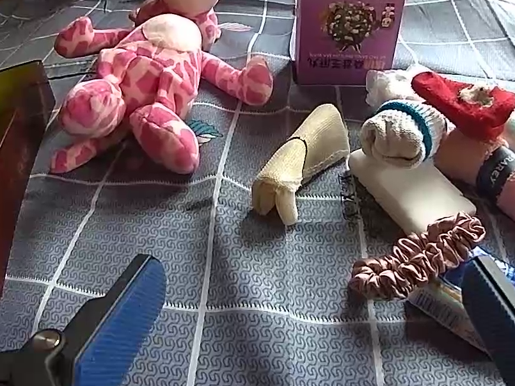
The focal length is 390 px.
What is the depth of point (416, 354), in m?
0.194
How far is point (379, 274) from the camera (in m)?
0.222
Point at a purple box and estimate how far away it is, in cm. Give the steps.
Location: (347, 10)
Edges: (295, 24), (399, 29)
Size in the image = √((399 - 295)² + (29 - 24)²) = 104 px
Real size ≈ 10.6 cm
Depth = focal length · real size / size in the image = 390 · 10.6 / 104 = 39.8 cm
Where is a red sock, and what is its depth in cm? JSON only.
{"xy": [478, 109], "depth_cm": 28.9}
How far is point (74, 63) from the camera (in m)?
0.445
